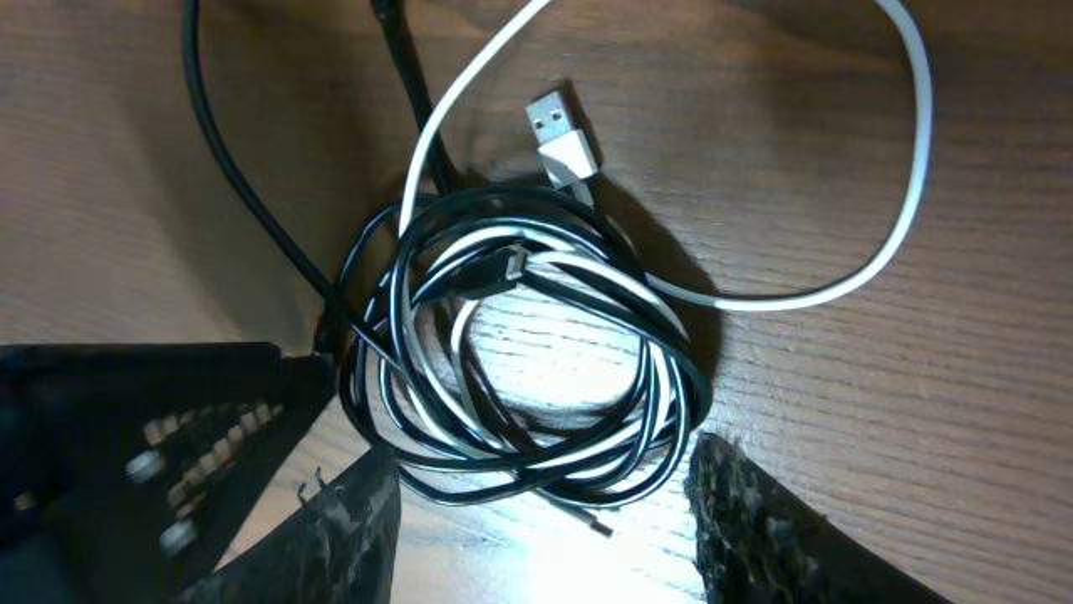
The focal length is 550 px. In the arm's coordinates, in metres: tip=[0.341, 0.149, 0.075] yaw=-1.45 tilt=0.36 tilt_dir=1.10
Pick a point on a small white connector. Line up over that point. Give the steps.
Small white connector: pixel (564, 150)
Going straight down, the gripper lands at: (612, 350)
Offset right in the picture ≈ -0.015 m
Offset up in the picture ≈ 0.061 m
Picture right, in the arm's axes = (cos(yaw), sin(yaw)) = (cos(-1.45), sin(-1.45)) = (0.121, -0.993)
Picture up, in the arm's axes = (-sin(yaw), cos(yaw)) = (0.993, 0.121)
Move = offset right · picture right + offset up · picture up = -0.015 · (0.121, -0.993) + 0.061 · (0.993, 0.121) = (0.059, 0.022) m
Goal = tip + move = (0.341, 0.149) + (0.059, 0.022) = (0.400, 0.171) m
Distance to move = √(0.059² + 0.022²) = 0.063 m
Lined up to begin with (within 0.02 m)? 0.063 ≥ 0.02, so no
